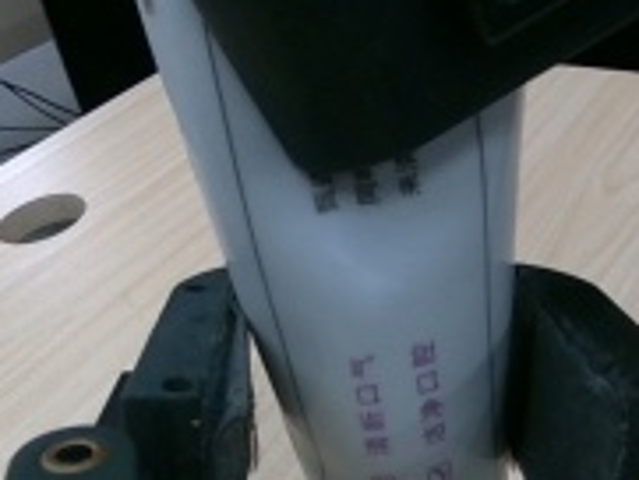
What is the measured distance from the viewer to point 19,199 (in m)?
0.439

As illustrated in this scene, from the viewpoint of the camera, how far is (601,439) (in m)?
0.072

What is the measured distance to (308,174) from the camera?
6.2 cm

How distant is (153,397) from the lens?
0.072 m

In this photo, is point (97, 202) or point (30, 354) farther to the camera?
point (97, 202)

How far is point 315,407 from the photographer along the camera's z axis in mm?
85

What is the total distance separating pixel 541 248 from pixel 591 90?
0.507 ft

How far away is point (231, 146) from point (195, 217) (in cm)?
32.9

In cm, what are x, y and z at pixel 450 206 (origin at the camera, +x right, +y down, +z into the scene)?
(1.1, -0.3, 6.8)

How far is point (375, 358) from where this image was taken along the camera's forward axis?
77mm

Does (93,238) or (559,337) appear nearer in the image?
(559,337)

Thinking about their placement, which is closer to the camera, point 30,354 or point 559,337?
point 559,337

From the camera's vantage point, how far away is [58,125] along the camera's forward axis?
6.280ft

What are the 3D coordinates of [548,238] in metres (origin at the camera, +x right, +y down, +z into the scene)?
(0.098, 0.000, 0.327)

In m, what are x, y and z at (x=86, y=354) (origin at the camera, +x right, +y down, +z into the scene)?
(-0.096, 0.047, 0.313)

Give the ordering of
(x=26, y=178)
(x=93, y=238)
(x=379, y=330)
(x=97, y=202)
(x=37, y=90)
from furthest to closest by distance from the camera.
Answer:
(x=37, y=90)
(x=26, y=178)
(x=97, y=202)
(x=93, y=238)
(x=379, y=330)

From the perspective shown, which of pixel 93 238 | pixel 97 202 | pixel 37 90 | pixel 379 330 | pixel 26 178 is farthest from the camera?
pixel 37 90

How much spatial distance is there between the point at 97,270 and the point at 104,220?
47 millimetres

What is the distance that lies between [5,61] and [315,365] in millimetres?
1817

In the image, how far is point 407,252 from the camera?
0.069m

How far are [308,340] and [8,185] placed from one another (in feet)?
1.385

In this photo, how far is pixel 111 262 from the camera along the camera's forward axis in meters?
0.367

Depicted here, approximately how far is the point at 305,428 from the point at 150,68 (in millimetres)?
1475
